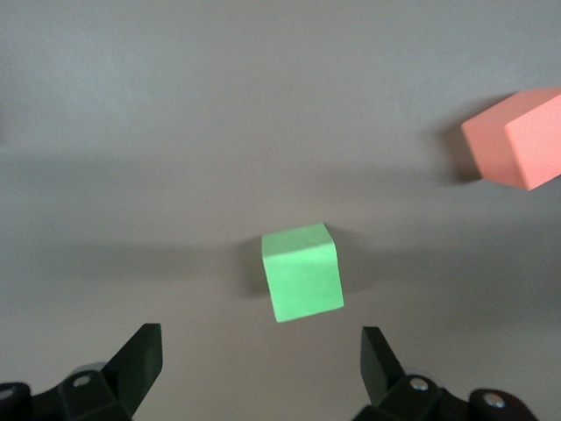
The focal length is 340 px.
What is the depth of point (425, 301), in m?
0.356
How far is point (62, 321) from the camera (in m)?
0.346
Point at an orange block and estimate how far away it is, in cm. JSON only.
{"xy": [517, 139], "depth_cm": 25.1}
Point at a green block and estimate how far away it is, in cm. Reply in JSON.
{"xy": [302, 273], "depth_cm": 28.1}
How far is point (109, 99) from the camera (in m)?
0.294
